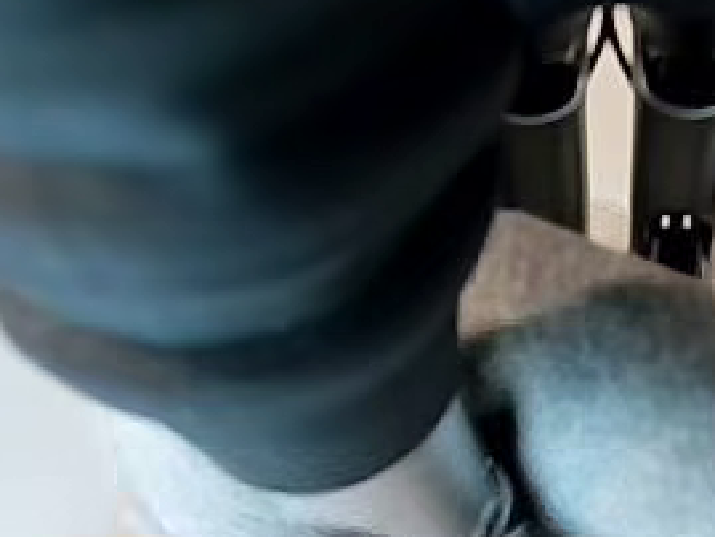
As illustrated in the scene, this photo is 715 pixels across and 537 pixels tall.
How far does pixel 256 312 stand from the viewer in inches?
2.50

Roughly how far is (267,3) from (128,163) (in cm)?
1.2

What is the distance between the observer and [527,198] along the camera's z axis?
133 mm

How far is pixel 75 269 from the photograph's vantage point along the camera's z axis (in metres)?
0.06

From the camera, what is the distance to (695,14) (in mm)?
80

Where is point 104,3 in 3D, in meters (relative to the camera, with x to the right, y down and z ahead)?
(-0.012, -0.013, 0.050)

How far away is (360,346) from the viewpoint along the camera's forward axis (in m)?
0.07

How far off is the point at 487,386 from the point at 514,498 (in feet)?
0.05

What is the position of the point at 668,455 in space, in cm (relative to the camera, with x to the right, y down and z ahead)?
(3.7, 2.2, 9.3)

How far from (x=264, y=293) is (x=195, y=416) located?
0.01 meters

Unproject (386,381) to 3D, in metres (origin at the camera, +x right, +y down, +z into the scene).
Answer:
(0.002, 0.010, 0.074)

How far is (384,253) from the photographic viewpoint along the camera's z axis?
2.62 inches

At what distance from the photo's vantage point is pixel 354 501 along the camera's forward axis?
0.09 metres

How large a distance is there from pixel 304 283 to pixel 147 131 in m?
0.01

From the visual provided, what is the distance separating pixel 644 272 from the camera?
0.11m

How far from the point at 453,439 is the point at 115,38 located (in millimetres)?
58

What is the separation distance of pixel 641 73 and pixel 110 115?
87mm

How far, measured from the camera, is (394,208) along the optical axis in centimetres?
6.4
